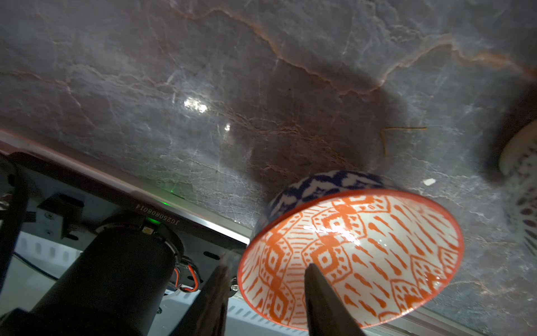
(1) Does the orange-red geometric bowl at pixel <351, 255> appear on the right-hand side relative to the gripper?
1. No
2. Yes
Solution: 2. Yes
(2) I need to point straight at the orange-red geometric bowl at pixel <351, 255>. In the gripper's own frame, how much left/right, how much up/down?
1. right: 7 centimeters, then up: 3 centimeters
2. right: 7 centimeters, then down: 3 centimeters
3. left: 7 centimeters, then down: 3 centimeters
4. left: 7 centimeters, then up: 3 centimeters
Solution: 2. right: 7 centimeters, then down: 3 centimeters
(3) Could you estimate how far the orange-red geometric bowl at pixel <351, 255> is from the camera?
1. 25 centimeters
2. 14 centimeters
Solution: 2. 14 centimeters
